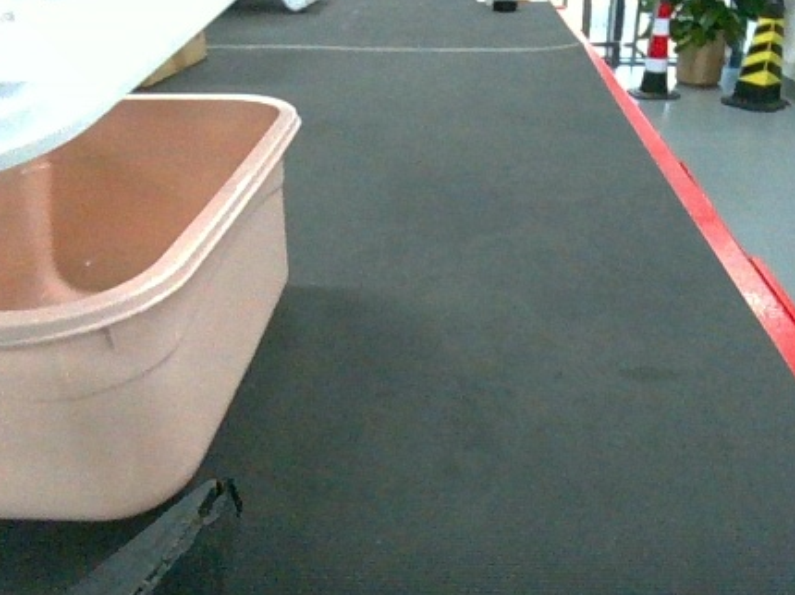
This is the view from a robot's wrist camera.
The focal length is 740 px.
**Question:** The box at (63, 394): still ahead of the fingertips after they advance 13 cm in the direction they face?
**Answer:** Yes

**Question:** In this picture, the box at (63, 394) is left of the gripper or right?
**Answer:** Left

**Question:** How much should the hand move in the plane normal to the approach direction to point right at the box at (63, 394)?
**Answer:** 18.0 cm to the left, 10.8 cm down

